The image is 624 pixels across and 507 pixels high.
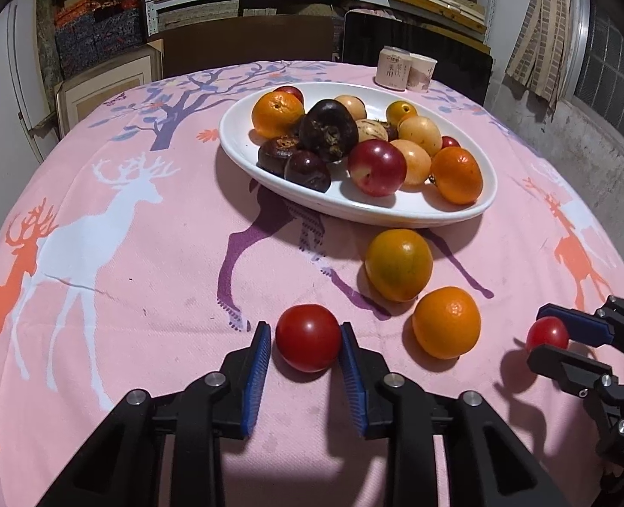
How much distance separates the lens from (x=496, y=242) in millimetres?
182

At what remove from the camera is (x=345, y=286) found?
0.147 m

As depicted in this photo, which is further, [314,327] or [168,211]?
[168,211]

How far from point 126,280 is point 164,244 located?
0.035m

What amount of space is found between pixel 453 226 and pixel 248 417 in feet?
0.631

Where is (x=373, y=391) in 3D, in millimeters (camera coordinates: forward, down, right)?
(73, 43, 20)

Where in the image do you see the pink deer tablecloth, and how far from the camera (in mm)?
[135,284], 130 mm

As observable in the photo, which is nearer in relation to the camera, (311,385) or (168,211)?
(311,385)

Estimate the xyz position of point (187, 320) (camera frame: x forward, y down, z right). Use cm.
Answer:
(12.3, 3.4, -6.5)

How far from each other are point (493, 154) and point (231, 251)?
368 mm

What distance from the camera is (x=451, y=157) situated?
6.50 inches

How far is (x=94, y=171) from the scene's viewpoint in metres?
0.194

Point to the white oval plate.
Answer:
(238,142)

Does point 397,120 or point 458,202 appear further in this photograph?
point 397,120

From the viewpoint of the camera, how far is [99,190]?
17.7cm

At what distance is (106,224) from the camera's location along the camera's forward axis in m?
0.155

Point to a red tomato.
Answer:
(308, 344)

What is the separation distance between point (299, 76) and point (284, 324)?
0.482 metres

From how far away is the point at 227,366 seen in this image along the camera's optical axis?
0.283ft

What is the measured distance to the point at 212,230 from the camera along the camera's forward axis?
0.164 meters
